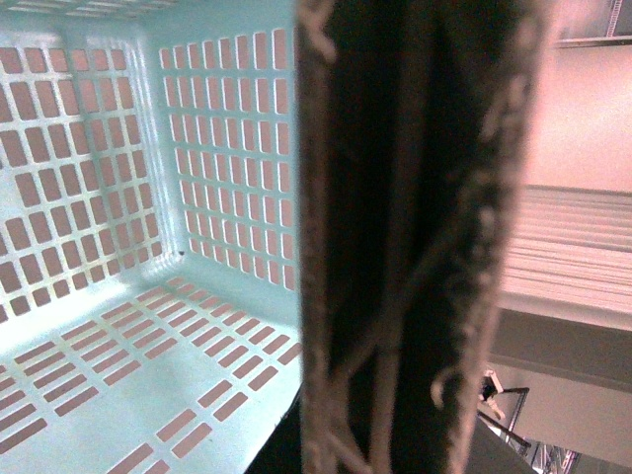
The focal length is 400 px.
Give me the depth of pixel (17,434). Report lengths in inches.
About 8.7 in.
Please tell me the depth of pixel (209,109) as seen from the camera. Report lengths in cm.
About 28.3 cm.
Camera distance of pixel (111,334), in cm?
About 29.0 cm.
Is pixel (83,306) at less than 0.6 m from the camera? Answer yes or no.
Yes.
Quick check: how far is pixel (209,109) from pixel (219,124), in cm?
About 1.3 cm.
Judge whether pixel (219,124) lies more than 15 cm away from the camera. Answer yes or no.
Yes.
